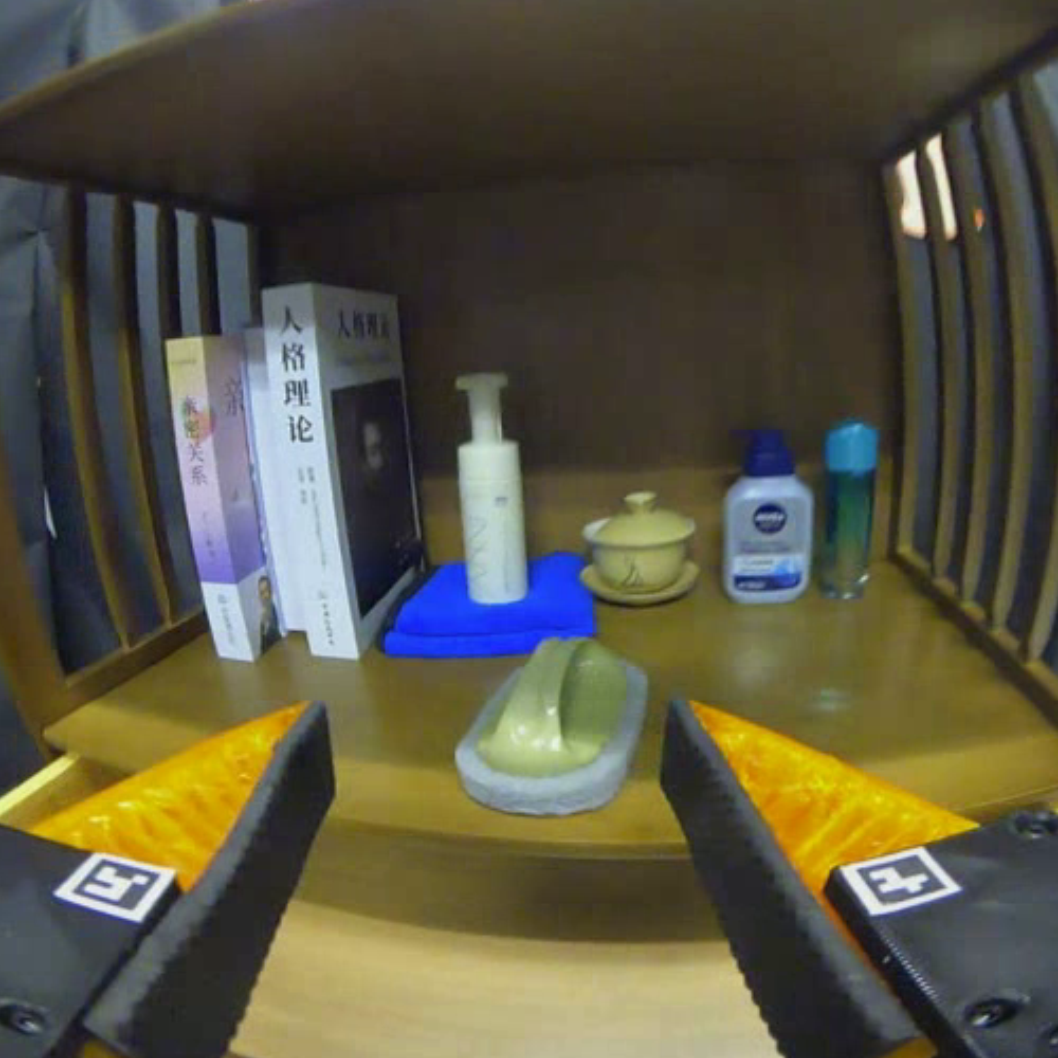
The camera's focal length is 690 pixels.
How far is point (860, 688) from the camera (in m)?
0.32
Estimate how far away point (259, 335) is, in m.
0.44
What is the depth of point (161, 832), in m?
0.08
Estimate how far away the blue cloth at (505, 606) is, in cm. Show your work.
Real size ≈ 13.2 cm
Edge pixels: (395, 618), (591, 598)
Size in the image = √((591 - 395)² + (618 - 598)²) = 197 px
Distance from the camera = focal length × real size / size in the image = 690 × 13.2 / 197 = 46.2 cm
